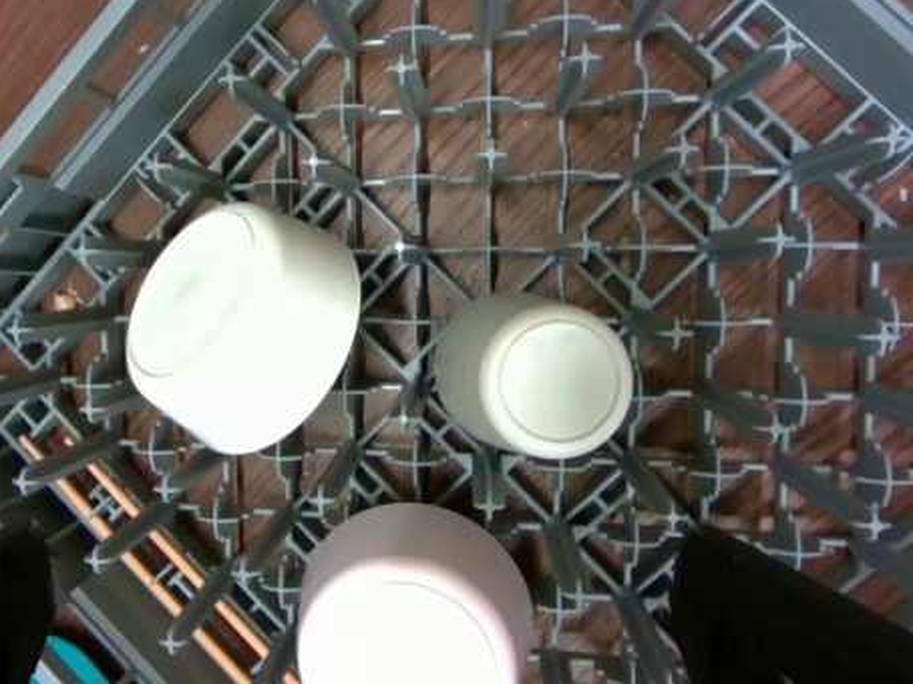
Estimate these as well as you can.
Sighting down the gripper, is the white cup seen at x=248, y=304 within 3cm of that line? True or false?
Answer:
false
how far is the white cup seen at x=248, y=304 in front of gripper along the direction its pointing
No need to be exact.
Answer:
17cm
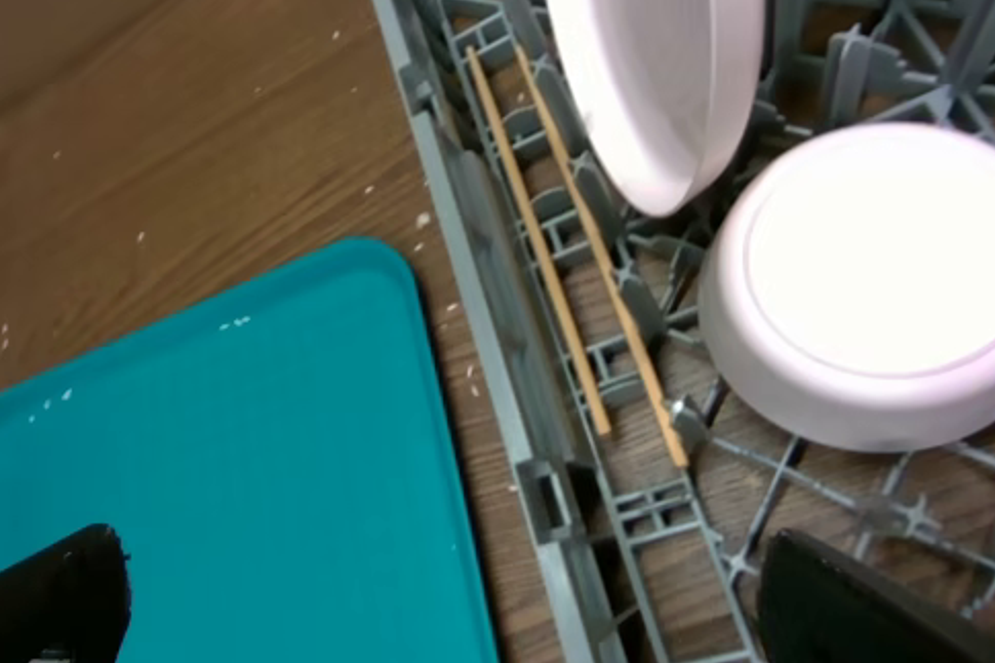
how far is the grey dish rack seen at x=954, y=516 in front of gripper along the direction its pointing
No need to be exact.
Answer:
13cm
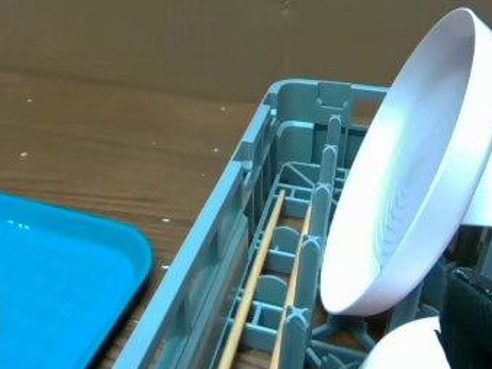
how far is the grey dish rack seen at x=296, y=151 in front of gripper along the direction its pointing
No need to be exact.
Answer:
33cm
